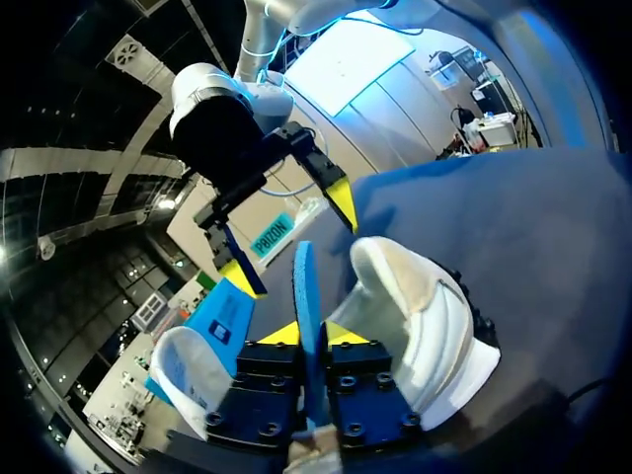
From where the picture was taken, point [490, 268] is about 14 centimetres away.
Seen from the camera, point [418, 128] lies at a depth of 196 centimetres.
The scene depth at point [153, 330] is 211 centimetres.
Measured from the camera, point [374, 117] is 189 centimetres away.
The camera sees point [163, 211] at a depth of 649 centimetres.
In camera coordinates, point [169, 164] has a depth of 585 centimetres.
